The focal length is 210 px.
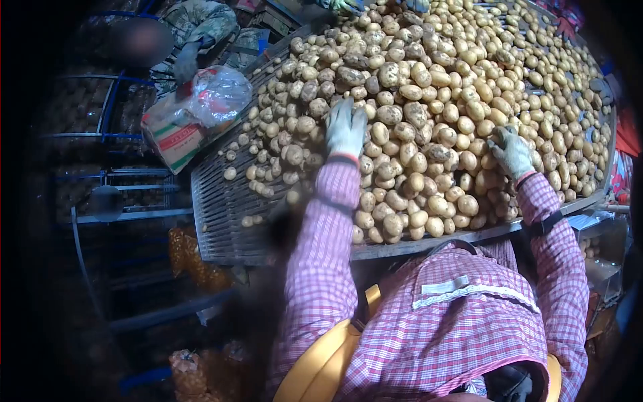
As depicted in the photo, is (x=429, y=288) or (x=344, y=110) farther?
(x=344, y=110)

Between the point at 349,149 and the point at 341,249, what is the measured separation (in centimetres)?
19.4

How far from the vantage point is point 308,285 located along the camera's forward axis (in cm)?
28.3

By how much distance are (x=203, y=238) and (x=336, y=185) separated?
110.2 cm

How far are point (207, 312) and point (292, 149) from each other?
2.19m

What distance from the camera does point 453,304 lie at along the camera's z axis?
0.650ft

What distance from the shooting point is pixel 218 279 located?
178.8 cm

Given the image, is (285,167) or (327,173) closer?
(327,173)

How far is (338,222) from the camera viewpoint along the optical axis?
14.62 inches

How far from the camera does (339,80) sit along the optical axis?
489 mm

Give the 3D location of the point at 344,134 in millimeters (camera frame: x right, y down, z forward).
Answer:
(23, -144, 400)

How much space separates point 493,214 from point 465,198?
0.322 feet

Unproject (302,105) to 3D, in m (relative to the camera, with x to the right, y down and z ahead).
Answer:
(-0.097, -0.321, 0.597)

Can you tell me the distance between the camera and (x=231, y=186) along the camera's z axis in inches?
36.93

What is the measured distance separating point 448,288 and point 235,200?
3.086 feet

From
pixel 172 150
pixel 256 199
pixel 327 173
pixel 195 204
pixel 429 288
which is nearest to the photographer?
pixel 429 288

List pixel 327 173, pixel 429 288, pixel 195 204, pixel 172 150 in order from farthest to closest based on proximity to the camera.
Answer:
pixel 195 204
pixel 172 150
pixel 327 173
pixel 429 288

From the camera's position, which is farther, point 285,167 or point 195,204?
point 195,204

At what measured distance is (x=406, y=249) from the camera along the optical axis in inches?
20.69

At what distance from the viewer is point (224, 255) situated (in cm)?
100.0

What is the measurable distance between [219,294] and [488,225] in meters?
2.40

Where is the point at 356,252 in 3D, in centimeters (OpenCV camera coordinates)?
(6.9, 13.8, 59.5)

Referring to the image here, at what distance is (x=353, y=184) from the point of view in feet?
1.29
